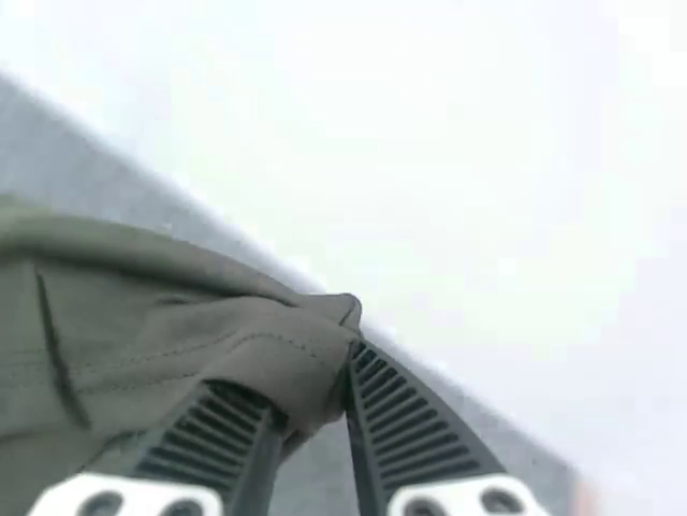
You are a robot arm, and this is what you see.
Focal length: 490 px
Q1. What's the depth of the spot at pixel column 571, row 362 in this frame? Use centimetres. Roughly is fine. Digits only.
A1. 46

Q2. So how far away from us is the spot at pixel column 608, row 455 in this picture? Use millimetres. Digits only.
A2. 523

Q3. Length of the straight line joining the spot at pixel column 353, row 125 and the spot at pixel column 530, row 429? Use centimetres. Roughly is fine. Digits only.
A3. 39

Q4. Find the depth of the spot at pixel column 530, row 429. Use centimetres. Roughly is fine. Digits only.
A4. 54

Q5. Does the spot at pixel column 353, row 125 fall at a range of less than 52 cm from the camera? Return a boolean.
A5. True

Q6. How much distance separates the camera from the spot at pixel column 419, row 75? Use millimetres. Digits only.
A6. 355

